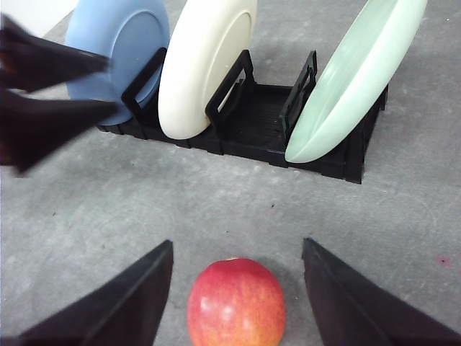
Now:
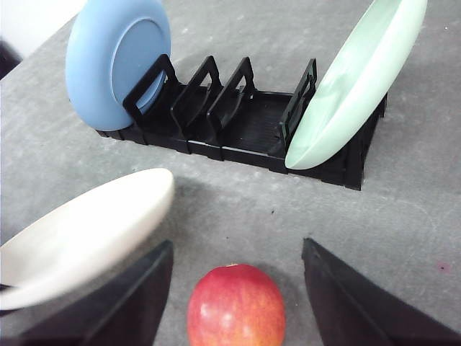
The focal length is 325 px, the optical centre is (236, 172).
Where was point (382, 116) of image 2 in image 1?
[382, 109]
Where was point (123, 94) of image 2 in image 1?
[122, 88]
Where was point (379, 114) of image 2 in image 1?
[379, 107]
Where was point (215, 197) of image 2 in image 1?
[215, 192]
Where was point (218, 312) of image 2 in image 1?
[218, 305]
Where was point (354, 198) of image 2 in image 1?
[354, 192]
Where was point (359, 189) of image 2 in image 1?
[359, 182]
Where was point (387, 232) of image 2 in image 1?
[388, 225]
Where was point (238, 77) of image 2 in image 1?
[238, 70]
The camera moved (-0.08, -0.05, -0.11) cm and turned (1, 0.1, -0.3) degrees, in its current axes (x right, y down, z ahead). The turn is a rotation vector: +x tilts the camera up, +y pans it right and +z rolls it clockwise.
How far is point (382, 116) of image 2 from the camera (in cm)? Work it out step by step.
Match in image 1: (382, 109)
Lens distortion: small
With the camera's turn undone = (382, 109) rotated by (-1, -0.1, 0.3) degrees = (381, 116)
Shift in x = 381 − 382 = -1 px, too small to triangulate
Depth ≈ 38.3 cm
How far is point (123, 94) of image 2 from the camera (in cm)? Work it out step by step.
Match in image 1: (122, 88)
Lens distortion: small
With the camera's turn undone = (122, 88) rotated by (-1, -0.1, 0.3) degrees = (122, 93)
Shift in x = 122 − 123 = -1 px, too small to triangulate
Depth ≈ 41.8 cm
